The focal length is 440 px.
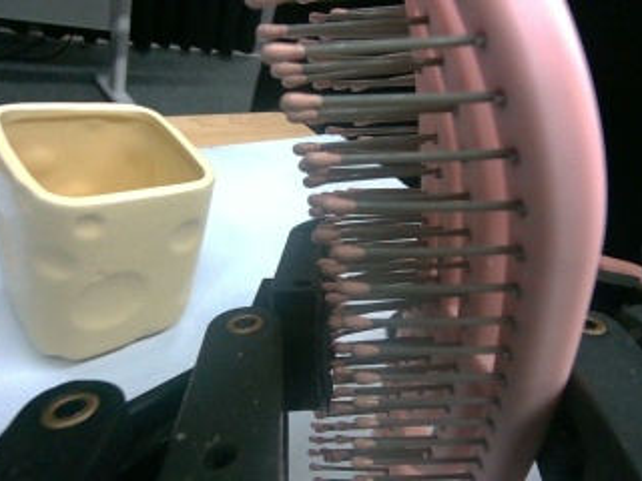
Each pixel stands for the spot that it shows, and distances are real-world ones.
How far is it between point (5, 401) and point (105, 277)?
0.081 metres

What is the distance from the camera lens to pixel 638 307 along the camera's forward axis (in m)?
0.153

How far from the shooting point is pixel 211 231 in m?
0.361

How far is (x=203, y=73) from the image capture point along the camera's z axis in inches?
84.89

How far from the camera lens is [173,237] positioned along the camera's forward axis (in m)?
0.218

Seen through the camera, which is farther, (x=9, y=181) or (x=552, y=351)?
(x=9, y=181)

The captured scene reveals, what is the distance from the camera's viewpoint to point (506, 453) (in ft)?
0.227

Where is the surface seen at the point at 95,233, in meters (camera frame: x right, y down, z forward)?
(-0.094, -0.003, 0.187)

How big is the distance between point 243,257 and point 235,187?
3.84 inches

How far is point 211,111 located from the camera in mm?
1876

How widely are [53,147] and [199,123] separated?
0.315 metres

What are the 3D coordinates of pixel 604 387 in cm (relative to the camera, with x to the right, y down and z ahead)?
(4.0, 2.1, 5.8)

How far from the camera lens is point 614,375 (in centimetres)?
6.0

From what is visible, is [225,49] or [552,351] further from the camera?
[225,49]

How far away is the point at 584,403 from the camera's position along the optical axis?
5.8 cm

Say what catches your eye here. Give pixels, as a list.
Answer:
- bristles (396, 249)

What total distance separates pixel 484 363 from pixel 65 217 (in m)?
0.170

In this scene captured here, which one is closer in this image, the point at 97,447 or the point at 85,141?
the point at 97,447
